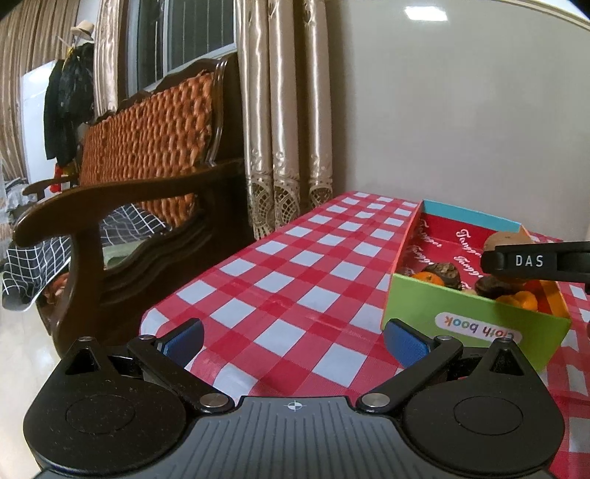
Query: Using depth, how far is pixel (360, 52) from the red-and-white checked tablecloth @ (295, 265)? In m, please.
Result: 0.561
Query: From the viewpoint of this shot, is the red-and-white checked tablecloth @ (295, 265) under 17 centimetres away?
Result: no
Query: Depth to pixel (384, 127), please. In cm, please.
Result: 58.0
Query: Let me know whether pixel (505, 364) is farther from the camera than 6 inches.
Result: no
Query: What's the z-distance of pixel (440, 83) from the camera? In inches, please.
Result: 18.0
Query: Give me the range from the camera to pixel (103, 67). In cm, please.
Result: 113.3
